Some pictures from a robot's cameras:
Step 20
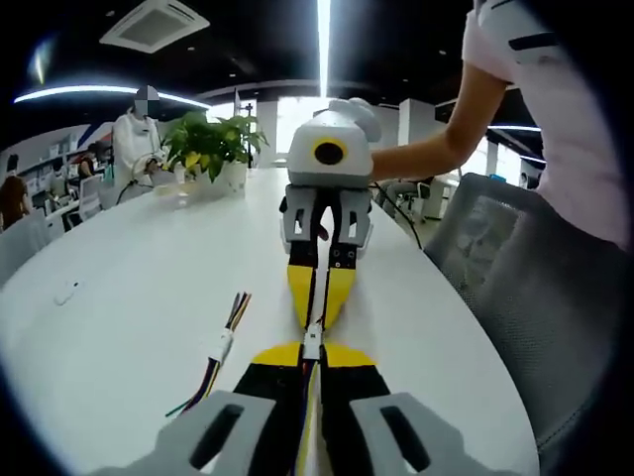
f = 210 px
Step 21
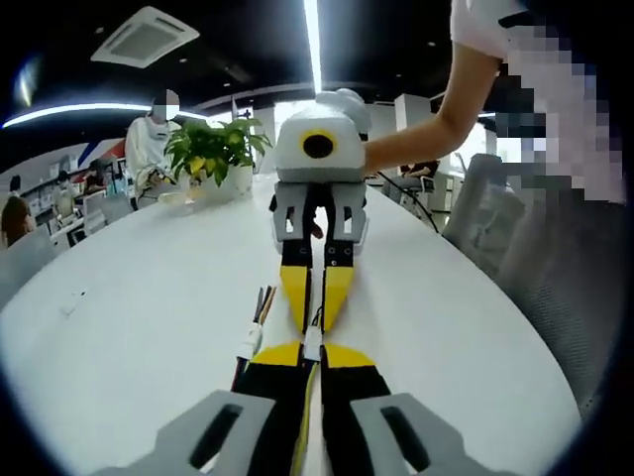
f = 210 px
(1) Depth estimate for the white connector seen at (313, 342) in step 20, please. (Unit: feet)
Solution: 0.4 feet
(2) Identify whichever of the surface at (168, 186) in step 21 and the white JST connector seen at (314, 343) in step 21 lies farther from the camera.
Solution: the surface at (168, 186) in step 21
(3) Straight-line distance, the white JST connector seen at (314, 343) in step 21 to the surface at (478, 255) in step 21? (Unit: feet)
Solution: 0.9 feet
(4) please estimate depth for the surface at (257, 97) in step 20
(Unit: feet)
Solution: 14.1 feet
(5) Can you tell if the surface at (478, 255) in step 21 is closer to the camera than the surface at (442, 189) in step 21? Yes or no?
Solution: yes
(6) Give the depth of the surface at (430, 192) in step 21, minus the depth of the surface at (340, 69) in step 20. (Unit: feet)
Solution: -1.5 feet
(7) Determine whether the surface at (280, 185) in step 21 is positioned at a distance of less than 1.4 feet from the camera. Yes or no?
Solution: yes
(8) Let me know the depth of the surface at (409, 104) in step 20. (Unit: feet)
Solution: 12.1 feet
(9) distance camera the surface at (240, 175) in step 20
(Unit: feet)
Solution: 2.1 feet
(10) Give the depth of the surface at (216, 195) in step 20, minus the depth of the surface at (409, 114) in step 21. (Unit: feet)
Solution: -10.4 feet
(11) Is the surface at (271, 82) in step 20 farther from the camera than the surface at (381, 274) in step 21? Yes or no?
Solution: yes
